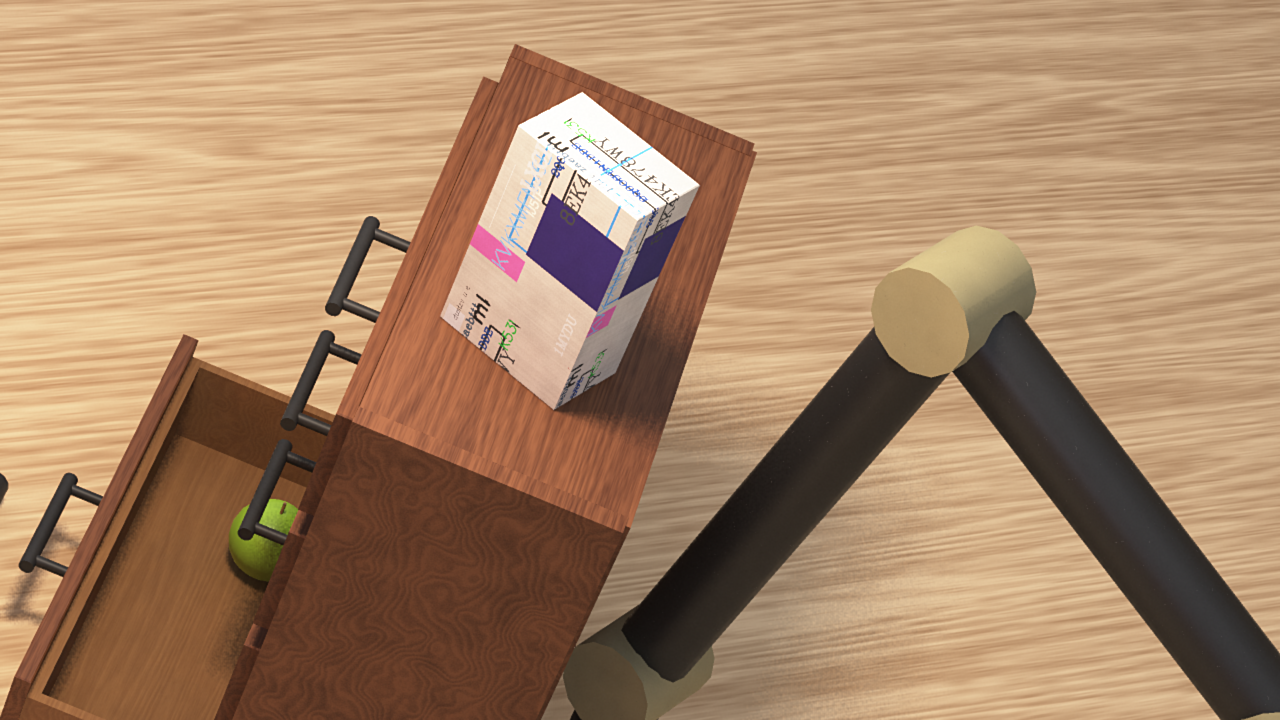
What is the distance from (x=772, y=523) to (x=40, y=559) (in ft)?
1.751

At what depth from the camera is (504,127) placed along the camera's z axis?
2.977m

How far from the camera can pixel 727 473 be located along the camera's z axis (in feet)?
11.438

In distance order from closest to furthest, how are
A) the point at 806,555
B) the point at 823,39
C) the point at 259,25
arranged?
1. the point at 806,555
2. the point at 259,25
3. the point at 823,39

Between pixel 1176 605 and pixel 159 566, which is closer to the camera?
pixel 1176 605

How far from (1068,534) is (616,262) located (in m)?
0.966

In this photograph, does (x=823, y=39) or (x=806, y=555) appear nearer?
(x=806, y=555)

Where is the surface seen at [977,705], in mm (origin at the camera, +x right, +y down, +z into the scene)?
(259, 265, 3383)

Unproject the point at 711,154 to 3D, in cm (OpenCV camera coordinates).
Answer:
(4.9, -14.1, 303.3)

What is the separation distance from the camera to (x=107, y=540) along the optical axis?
10.074 feet

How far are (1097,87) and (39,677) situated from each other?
1.461 m

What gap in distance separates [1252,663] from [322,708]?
1.956ft

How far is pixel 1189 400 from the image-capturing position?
3.761 metres

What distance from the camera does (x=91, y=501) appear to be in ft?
10.280

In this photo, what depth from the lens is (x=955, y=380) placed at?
367.3cm

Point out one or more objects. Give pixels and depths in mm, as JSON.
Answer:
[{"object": "box", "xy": [568, 249], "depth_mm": 2719}]

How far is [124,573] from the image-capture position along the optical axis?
10.342 ft

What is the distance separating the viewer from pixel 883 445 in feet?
9.333
